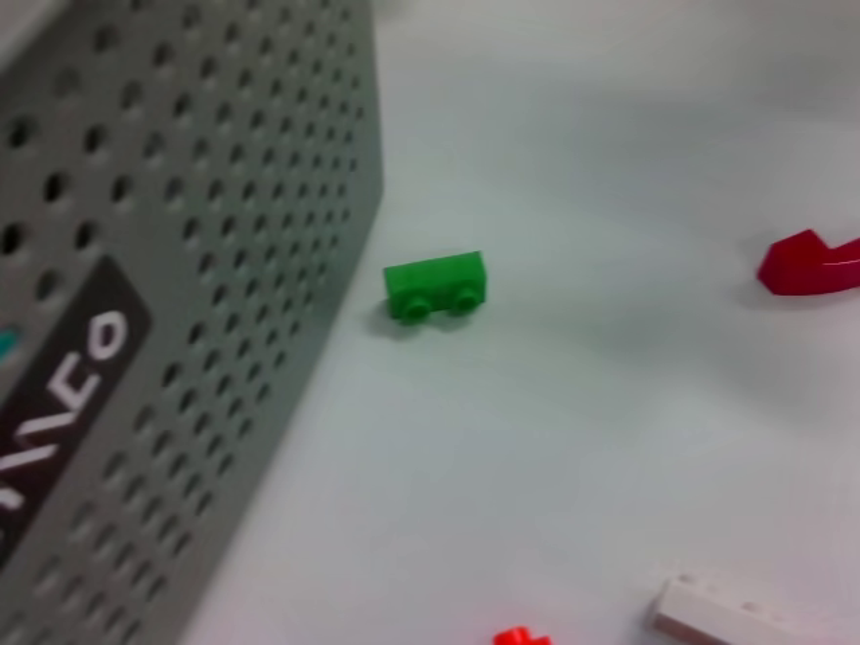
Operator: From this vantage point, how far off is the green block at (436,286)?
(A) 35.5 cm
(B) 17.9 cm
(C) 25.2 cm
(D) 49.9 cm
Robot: C
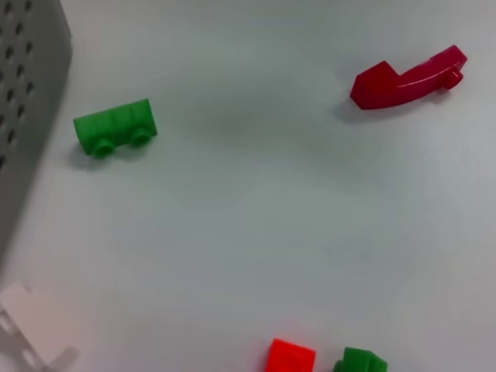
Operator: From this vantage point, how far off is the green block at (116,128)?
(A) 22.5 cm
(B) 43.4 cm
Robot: A
